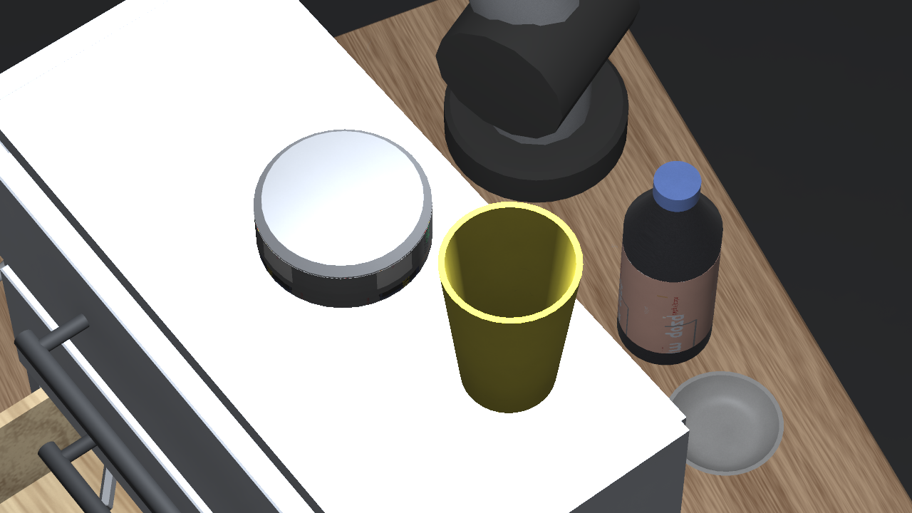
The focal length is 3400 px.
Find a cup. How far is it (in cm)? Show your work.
Position in the image: (509, 282)
Edges: (448, 319), (576, 293)
Apparent size = sqrt((576 - 448)^2 + (319 - 293)^2) = 131 px
Actual size ≈ 6.1 cm
Depth = focal length * actual size / apparent size = 3400 * 6.1 / 131 = 158.3 cm
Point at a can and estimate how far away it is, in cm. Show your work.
Position in the image: (343, 218)
Edges: (337, 130), (349, 307)
Apparent size = sqrt((349 - 337)^2 + (307 - 130)^2) = 177 px
Actual size ≈ 8.7 cm
Depth = focal length * actual size / apparent size = 3400 * 8.7 / 177 = 167.1 cm
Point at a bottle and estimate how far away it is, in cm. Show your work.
Position in the image: (669, 268)
Edges: (621, 259), (718, 266)
Apparent size = sqrt((718 - 621)^2 + (266 - 259)^2) = 97 px
Actual size ≈ 6.3 cm
Depth = focal length * actual size / apparent size = 3400 * 6.3 / 97 = 220.8 cm
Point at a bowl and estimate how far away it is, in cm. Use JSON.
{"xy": [729, 422], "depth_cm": 223.1}
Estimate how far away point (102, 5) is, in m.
3.594
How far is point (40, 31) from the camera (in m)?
3.575
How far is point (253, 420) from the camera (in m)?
1.585
